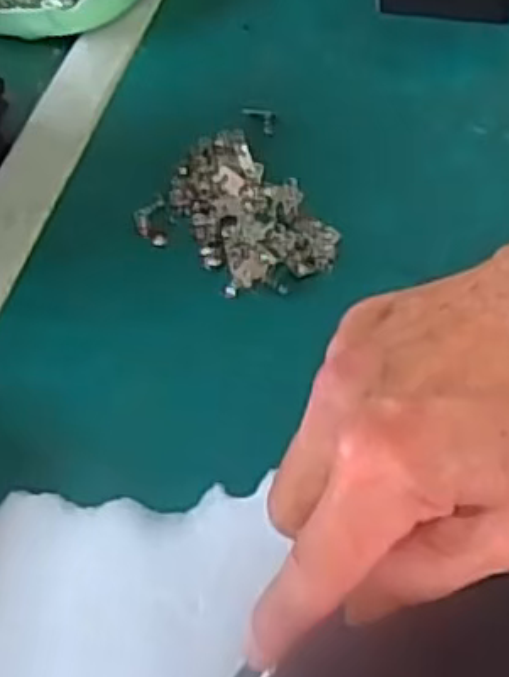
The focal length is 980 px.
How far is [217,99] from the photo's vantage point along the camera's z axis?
1.653 ft

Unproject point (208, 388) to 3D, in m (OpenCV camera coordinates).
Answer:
(-0.017, 0.019, 0.384)

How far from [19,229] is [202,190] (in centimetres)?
8.7

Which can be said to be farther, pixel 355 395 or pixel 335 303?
pixel 335 303

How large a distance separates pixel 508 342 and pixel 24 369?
22.0 centimetres

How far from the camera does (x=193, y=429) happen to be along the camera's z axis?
37.2 cm

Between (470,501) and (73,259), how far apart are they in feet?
0.825

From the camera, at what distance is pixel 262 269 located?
0.417m

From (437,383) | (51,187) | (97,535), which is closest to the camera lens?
(437,383)

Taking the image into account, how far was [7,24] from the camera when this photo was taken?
1.795 ft

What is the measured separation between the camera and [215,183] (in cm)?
45.2

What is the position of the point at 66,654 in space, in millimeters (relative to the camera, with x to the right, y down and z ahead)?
(-58, 96, 321)

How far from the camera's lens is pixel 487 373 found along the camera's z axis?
24.3 cm

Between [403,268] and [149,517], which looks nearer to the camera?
[149,517]

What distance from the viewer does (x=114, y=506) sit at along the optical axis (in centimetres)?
35.1

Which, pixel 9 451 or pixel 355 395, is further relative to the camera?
pixel 9 451

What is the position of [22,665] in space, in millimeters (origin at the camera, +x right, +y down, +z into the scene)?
(-71, 99, 319)

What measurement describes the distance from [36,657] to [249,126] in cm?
26.8

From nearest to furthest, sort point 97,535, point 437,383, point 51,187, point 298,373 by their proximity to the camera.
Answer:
point 437,383 → point 97,535 → point 298,373 → point 51,187

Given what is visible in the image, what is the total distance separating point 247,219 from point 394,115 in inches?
4.18

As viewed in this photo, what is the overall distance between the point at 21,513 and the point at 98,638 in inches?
2.16

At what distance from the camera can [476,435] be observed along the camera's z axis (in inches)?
9.38

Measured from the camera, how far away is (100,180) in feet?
1.555
